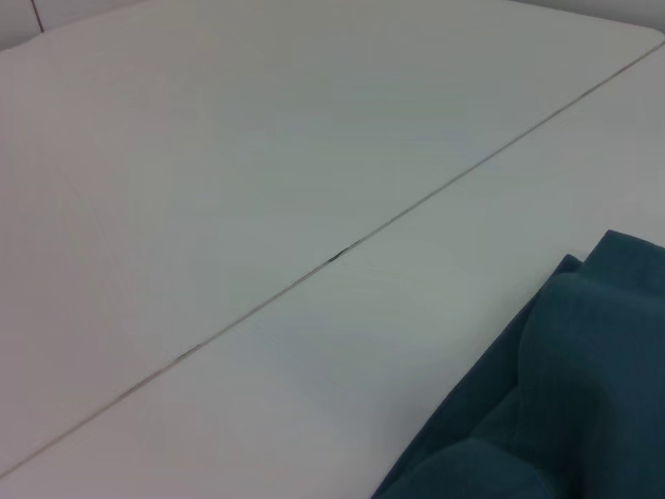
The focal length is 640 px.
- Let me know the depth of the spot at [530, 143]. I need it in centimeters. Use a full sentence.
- The spot at [530, 143] is at a depth of 47.9 cm.
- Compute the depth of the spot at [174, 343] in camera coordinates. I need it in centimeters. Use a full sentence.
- The spot at [174, 343] sits 33.5 cm from the camera.
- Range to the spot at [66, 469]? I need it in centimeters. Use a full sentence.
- The range from the camera to the spot at [66, 469] is 27.8 cm.
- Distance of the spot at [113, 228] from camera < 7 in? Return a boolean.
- False
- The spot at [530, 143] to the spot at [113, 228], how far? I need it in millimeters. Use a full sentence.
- From the spot at [530, 143] to the spot at [113, 228] it is 302 mm.
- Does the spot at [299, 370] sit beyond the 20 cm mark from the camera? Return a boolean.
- True
